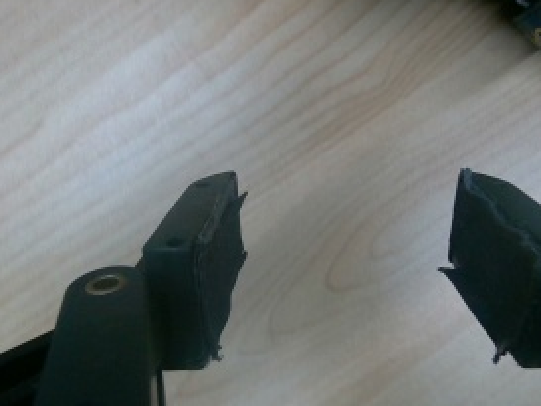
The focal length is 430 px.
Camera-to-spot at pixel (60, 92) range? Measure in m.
0.196 metres
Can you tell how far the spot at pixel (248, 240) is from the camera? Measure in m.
0.182 metres
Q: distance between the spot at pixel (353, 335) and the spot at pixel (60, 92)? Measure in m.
0.162 metres
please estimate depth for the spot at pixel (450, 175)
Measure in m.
0.173 metres
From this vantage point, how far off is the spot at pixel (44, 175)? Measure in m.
0.195 metres
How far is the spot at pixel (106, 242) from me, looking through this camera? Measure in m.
0.189 metres
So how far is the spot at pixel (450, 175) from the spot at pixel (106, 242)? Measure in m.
0.148 metres
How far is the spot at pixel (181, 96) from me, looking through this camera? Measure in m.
0.190 metres
